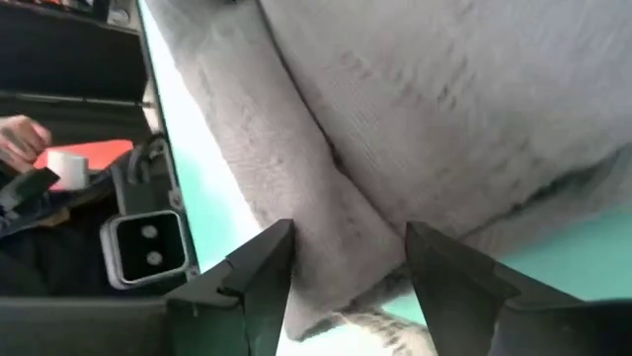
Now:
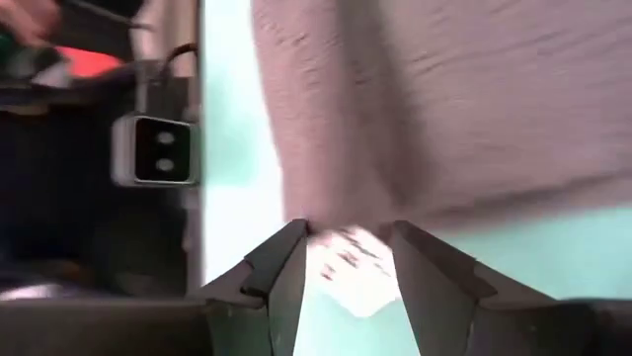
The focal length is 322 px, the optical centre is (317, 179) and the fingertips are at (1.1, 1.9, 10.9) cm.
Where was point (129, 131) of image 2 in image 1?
[113, 235]
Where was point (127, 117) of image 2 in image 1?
[110, 221]
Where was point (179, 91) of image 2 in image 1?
[160, 179]
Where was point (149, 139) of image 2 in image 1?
[135, 236]
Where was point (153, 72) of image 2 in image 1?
[127, 171]
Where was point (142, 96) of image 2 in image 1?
[120, 198]
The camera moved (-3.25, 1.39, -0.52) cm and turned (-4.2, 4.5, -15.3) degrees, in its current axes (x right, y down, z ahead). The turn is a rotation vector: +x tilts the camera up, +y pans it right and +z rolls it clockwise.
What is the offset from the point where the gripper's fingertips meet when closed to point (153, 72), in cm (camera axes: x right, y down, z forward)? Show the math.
Match in image 1: (127, 171)
Lens distortion: small
Corrected for the turn = (127, 171) rotated by (4.2, -4.5, 15.3) degrees = (102, 90)
Parallax in x = 102 - 153 = -51 px
Pixels from centre = 102 - 317 = -215 px
Depth = (focal length · move right - pixels from centre · move ahead) / parallax = (322 · (-3.25) - (-215) · (-0.52)) / (-51) = (-1046.5 - 111.8) / (-51) = -1158.3 / (-51) = 22.7 cm
Right of the camera = (x - centre x) · depth / focal length = (153 - 317) · 22.7 / 322 = -11.6 cm
Down from the camera = (y - centre y) · depth / focal length = (72 - 179) · 22.7 / 322 = -7.5 cm
Offset = (right, down, depth) - fingertips = (-11.6, -7.5, 22.7) - (1.1, 1.9, 10.9) = (-12.7, -9.4, 11.8) cm
If I closed now, would that point be between the fingertips? no
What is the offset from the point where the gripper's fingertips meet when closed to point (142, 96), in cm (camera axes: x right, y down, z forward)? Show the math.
Match in image 1: (120, 198)
Lens distortion: small
Corrected for the turn = (120, 198) rotated by (4.2, -4.5, 15.3) degrees = (88, 116)
Parallax in x = 88 - 142 = -54 px
Pixels from centre = 88 - 317 = -229 px
Depth = (focal length · move right - pixels from centre · move ahead) / parallax = (322 · (-3.25) - (-229) · (-0.52)) / (-54) = (-1046.5 - 119.08) / (-54) = -1165.58 / (-54) = 21.6 cm
Right of the camera = (x - centre x) · depth / focal length = (142 - 317) · 21.6 / 322 = -11.7 cm
Down from the camera = (y - centre y) · depth / focal length = (96 - 179) · 21.6 / 322 = -5.6 cm
Offset = (right, down, depth) - fingertips = (-11.7, -5.6, 21.6) - (1.1, 1.9, 10.9) = (-12.8, -7.5, 10.7) cm
If I closed now, would that point be between the fingertips? no
